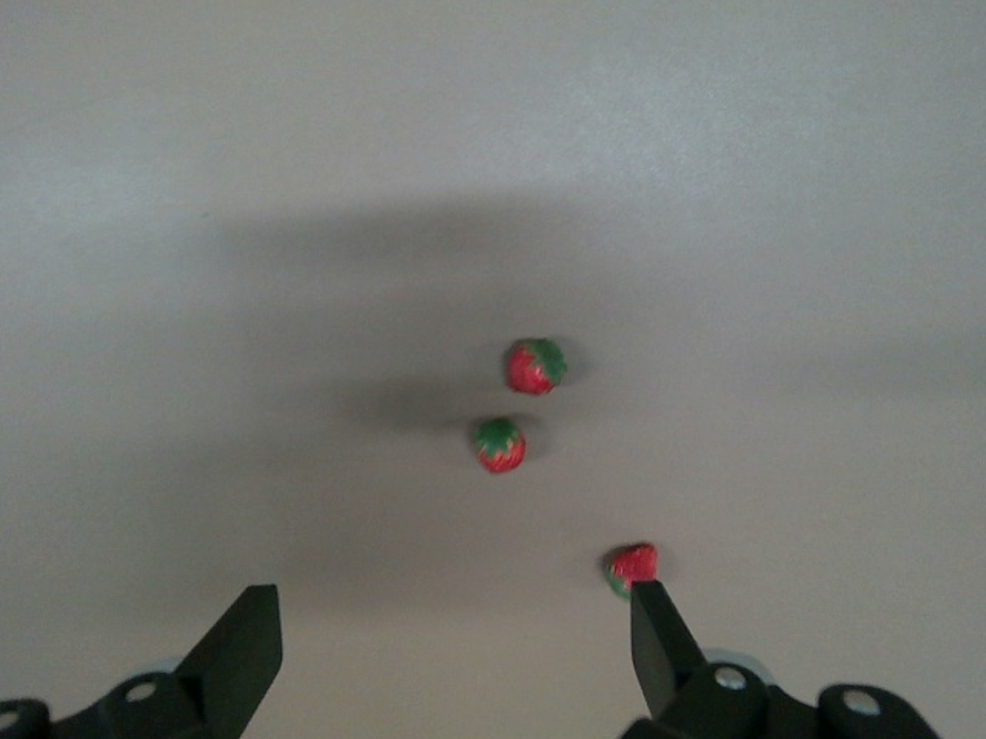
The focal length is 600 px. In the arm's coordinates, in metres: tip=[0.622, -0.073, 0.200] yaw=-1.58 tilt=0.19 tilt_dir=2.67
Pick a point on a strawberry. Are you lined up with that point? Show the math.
Strawberry: pixel (535, 365)
Going straight down, the gripper lands at: (505, 370)
Gap right in the picture ~ 0.018 m
Gap up in the picture ~ 0.008 m
Picture right, in the arm's axes = (cos(yaw), sin(yaw)) = (cos(-1.58), sin(-1.58)) = (-0.009, -1.000)
Picture up, in the arm's axes = (-sin(yaw), cos(yaw)) = (1.000, -0.009)
Move = gap right * picture right + gap up * picture up = 0.018 * (-0.009, -1.000) + 0.008 * (1.000, -0.009) = (0.008, -0.018) m
Target = tip + move = (0.622, -0.073) + (0.008, -0.018) = (0.630, -0.091) m
Distance to move = sqrt(0.008**2 + (-0.018)**2) = 0.01970 m
Lined up (within 0.02 m)? 0.01970 < 0.02, so yes
